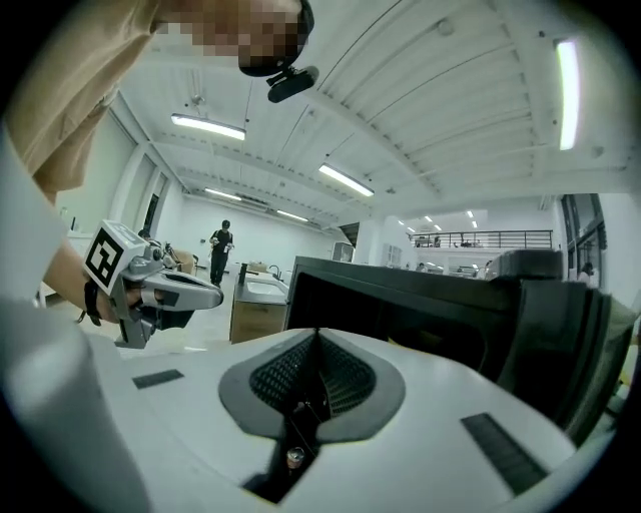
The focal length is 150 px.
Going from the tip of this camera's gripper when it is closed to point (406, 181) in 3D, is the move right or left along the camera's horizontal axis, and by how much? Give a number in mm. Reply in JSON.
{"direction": "right", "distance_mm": 1529}

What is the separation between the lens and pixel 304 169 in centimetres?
291.6

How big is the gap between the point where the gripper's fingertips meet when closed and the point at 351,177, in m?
2.687

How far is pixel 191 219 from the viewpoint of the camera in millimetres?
4053

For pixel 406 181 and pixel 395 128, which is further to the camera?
pixel 406 181

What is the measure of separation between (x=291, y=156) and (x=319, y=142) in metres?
0.761

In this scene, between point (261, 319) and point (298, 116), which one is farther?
point (298, 116)

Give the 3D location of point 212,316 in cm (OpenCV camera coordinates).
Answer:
(-182.5, 103.9, 207.7)

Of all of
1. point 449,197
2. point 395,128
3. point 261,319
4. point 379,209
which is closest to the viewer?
point 261,319

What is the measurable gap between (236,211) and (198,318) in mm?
3727

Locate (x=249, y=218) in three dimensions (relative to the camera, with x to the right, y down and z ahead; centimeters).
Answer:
(-242.4, -115.9, 467.2)

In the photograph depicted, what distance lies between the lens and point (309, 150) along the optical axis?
90.46 inches

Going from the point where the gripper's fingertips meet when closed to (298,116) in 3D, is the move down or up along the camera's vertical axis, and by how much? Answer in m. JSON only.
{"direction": "up", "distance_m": 1.909}

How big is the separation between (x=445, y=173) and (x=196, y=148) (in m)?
4.987

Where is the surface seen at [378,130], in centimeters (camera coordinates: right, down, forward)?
(73.8, -164.0, 161.6)

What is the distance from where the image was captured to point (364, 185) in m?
2.511

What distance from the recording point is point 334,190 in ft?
11.348

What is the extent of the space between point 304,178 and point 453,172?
289.8cm

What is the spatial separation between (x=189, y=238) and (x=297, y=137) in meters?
4.665

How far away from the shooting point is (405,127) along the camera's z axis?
55.84 inches

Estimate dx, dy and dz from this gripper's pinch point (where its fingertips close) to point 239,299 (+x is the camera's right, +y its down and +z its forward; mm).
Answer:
(-530, 242, 779)

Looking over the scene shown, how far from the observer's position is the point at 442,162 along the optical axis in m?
1.710

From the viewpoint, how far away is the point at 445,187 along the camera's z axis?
218.1cm

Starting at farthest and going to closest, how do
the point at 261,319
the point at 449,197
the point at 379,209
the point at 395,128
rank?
1. the point at 379,209
2. the point at 449,197
3. the point at 395,128
4. the point at 261,319

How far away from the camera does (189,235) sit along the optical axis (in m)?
4.027

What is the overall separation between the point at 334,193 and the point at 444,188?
7.718 ft
